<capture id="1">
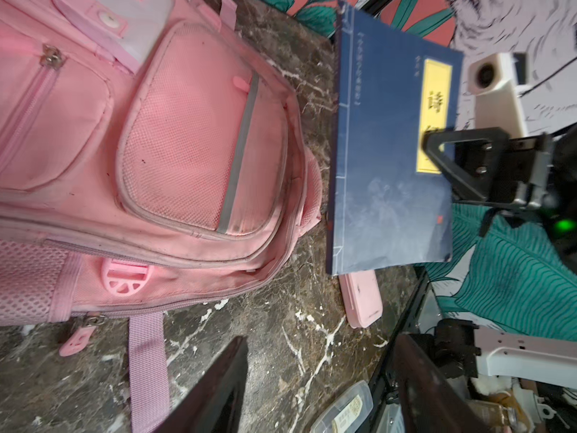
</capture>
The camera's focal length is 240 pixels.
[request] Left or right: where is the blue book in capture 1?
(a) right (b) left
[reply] (a) right
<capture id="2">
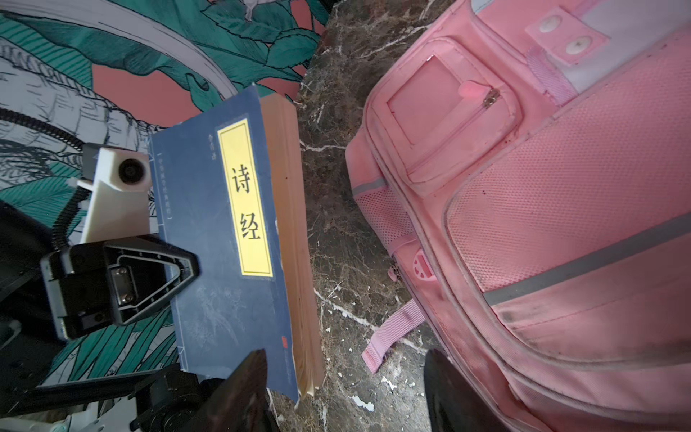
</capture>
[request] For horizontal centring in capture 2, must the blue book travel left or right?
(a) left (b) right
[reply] (b) right
